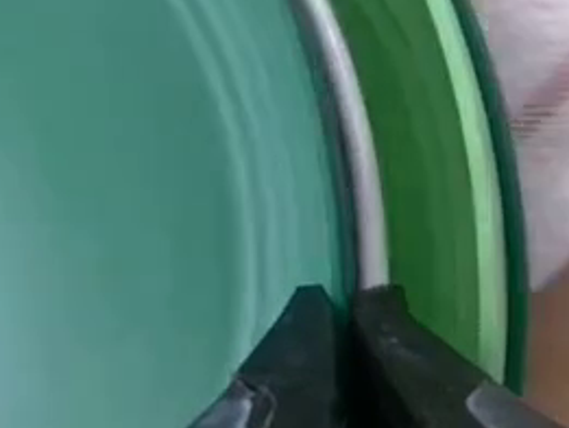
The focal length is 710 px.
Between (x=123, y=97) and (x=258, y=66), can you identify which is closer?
(x=258, y=66)

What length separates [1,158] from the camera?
0.534 ft

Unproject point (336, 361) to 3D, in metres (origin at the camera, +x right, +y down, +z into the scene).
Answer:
(0.006, 0.016, 0.078)

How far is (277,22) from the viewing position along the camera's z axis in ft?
0.38

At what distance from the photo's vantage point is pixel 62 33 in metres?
0.15

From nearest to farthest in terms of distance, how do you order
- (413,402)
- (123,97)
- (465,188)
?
(413,402), (465,188), (123,97)

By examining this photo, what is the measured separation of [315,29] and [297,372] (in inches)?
2.50

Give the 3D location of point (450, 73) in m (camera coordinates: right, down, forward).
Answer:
(0.027, -0.023, 0.116)

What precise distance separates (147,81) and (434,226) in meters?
0.06

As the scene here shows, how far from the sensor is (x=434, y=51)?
11.7cm

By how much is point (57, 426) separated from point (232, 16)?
3.91 inches

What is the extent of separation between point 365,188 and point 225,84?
0.04 metres

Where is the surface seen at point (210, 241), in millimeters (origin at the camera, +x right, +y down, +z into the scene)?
(-15, 5, 139)

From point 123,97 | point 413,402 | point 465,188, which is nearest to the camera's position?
point 413,402

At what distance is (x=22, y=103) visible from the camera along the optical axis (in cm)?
15.7

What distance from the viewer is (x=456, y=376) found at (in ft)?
0.23

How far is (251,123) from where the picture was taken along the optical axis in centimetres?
12.6

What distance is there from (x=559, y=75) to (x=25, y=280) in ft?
0.41

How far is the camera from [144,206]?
0.480 ft

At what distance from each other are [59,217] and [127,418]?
0.151ft

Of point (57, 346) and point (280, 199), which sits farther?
point (57, 346)

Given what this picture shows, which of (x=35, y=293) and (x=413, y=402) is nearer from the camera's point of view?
(x=413, y=402)

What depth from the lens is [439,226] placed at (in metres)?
0.12
